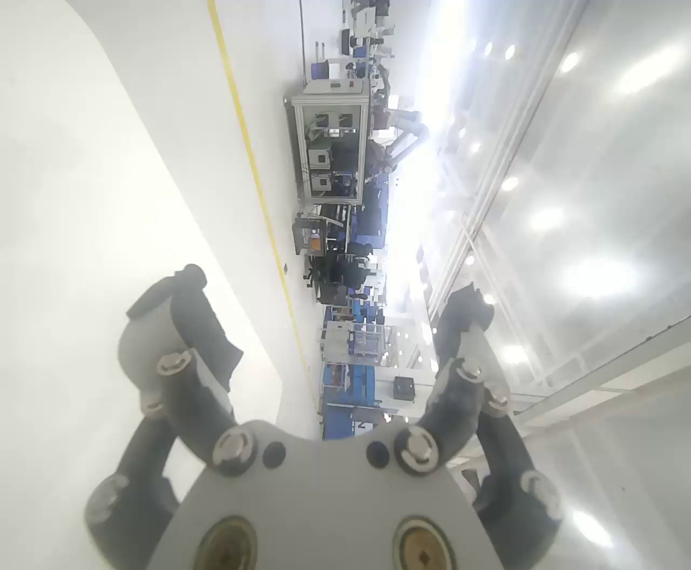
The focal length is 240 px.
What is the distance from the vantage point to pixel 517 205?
5.20 metres

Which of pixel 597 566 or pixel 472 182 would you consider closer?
pixel 597 566

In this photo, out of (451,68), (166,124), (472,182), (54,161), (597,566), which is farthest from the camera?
(472,182)

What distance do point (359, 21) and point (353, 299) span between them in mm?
5769

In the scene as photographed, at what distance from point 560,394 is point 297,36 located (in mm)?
6946

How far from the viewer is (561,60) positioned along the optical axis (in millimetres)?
4145

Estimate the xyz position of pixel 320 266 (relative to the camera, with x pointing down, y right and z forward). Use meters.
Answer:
(-0.304, -0.206, 4.364)

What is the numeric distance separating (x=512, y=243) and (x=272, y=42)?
5.75 m

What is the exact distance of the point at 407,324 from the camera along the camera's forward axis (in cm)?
732.8

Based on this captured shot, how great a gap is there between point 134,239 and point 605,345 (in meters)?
5.86

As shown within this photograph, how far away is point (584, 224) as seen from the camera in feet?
12.96

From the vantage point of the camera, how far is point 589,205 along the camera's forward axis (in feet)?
12.69

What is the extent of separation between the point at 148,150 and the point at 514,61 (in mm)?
7222

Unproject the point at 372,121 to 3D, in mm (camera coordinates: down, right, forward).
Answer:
(-2024, 508, 3020)

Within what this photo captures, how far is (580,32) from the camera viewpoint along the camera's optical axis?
386.7 cm

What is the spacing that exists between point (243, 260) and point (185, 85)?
3.538 feet

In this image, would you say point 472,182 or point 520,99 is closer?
point 520,99

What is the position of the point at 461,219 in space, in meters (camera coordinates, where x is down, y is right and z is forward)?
(-1.711, 3.499, 6.523)

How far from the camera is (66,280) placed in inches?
8.53

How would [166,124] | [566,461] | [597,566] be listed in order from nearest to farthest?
[166,124] < [597,566] < [566,461]

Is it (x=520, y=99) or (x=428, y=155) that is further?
(x=428, y=155)

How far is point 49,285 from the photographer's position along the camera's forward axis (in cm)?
20.5

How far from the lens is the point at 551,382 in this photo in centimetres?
476.3
